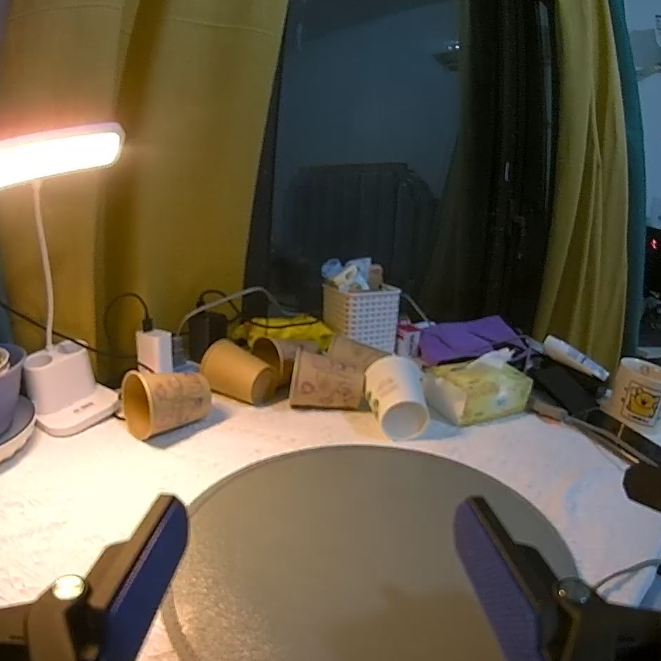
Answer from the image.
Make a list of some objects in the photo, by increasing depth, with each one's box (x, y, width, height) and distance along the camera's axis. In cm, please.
brown paper cup: [122, 371, 89, 69]; 40.5 cm
white paper cup: [365, 355, 64, 85]; 45.6 cm
white power adapter: [136, 329, 38, 44]; 50.0 cm
brown paper cup: [289, 351, 74, 59]; 50.0 cm
brown paper cup: [201, 339, 76, 66]; 52.1 cm
brown paper cup: [253, 338, 65, 49]; 54.3 cm
brown paper cup: [326, 336, 63, 38]; 56.1 cm
white plastic basket: [322, 284, 80, 69]; 66.1 cm
purple cloth: [420, 315, 108, 51]; 69.2 cm

